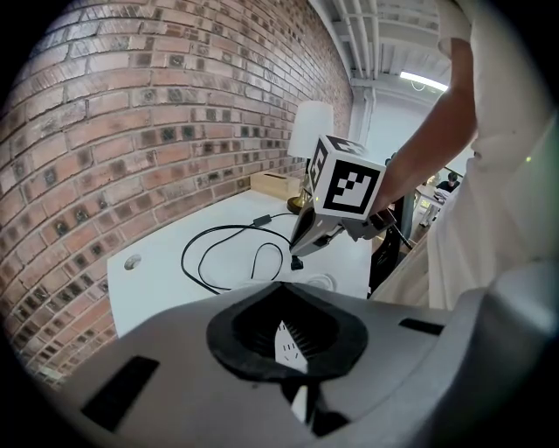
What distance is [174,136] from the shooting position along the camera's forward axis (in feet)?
0.996

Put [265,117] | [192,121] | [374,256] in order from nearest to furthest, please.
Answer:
[192,121]
[265,117]
[374,256]

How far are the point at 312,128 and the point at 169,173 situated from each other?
0.466 m

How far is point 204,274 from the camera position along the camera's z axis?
0.845ft

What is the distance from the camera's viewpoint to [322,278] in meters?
0.264

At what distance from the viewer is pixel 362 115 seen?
2.350m

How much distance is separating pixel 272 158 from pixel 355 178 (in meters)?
0.738

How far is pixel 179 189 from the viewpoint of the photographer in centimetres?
38.7

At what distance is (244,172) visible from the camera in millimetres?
625

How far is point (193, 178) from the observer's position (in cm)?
41.7

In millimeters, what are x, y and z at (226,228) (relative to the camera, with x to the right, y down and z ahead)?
(-170, 30, 398)

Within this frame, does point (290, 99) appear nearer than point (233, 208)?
No

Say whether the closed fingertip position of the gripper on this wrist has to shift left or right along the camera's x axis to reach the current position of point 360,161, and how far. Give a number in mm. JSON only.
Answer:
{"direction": "right", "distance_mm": 67}

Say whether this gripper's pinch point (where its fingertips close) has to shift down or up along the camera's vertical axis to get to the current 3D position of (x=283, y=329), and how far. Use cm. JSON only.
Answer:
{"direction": "down", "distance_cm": 10.7}

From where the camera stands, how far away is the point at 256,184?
65.8 centimetres

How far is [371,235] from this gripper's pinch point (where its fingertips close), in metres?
0.167

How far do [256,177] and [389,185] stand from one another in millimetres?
593

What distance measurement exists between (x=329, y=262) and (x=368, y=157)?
262 millimetres

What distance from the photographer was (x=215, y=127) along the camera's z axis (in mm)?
405

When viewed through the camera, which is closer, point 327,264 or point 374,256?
point 327,264

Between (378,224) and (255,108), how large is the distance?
0.681 m

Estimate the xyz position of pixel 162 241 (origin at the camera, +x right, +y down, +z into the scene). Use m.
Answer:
(-0.356, 0.068, 0.315)

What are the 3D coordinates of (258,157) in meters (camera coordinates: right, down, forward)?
(-0.116, -0.330, 0.667)

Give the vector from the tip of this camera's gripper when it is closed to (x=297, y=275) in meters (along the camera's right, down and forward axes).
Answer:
(0.029, 0.070, 0.166)

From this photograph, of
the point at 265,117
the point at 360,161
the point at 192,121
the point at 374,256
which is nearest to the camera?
the point at 360,161

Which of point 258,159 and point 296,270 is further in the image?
point 258,159

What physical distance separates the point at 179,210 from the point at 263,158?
50.0 cm
